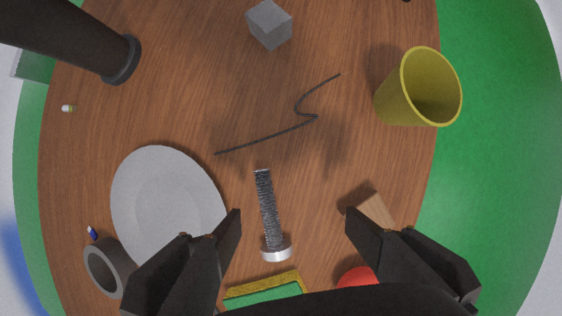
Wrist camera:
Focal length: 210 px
Q1. Looking at this frame, should the TCP go left to align with the sponge located at (265, 290)? Return a boolean.
A1. True

Q2. From the gripper's perspective, how far above or below its aim is point (264, 31), in mm? Reply in plain English.
A2. 183 millimeters up relative to the gripper axis.

Q3. How far am I from the bolt located at (270, 220), measured at the fingertips, in mm? Reply in plain English.
A3. Something like 72 millimeters.

Q4. The cup located at (423, 89) is the target. How far do I shift sideways and vertically to align, in mm? Reply in plain English.
A4. Approximately 158 millimeters to the right and 126 millimeters up.

